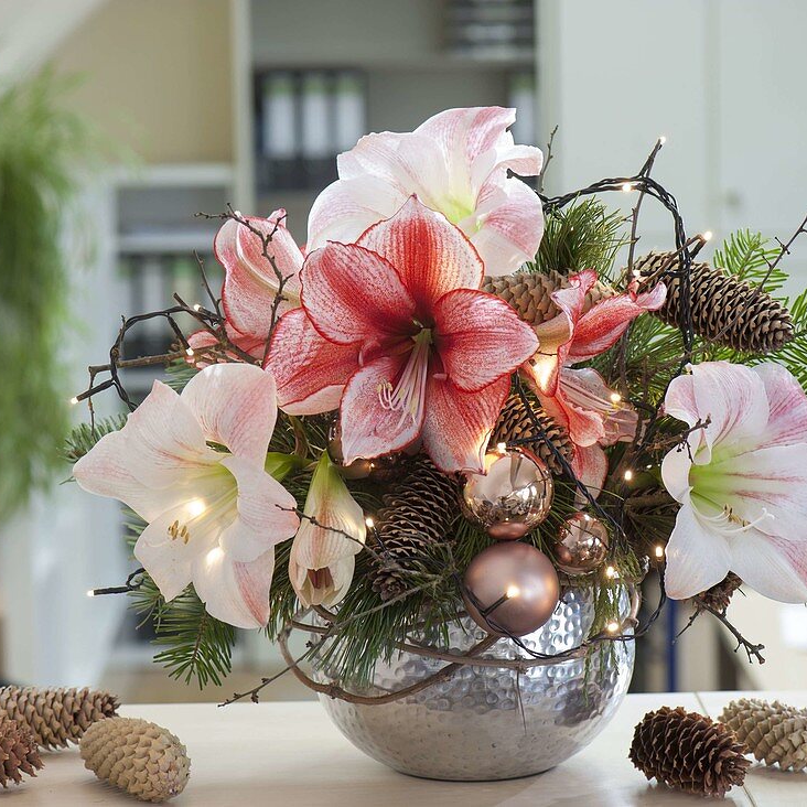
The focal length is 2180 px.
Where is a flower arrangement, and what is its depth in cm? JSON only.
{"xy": [475, 423], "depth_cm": 147.0}
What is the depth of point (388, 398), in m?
1.463
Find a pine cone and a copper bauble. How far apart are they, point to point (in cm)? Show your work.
Pine cone: at (720, 305), depth ≈ 152.2 cm
Copper bauble: at (510, 589), depth ≈ 147.7 cm
Difference in the image plane ≈ 24.3 cm
Depth difference = 152.2 - 147.7 = 4.5 cm
Straight-line distance = sqrt(difference in the image plane^2 + depth difference^2) = sqrt(24.3^2 + 4.5^2) = 24.7 cm
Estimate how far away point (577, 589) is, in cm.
155.7
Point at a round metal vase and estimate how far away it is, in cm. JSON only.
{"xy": [491, 707], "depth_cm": 156.1}
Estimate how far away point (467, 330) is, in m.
1.450
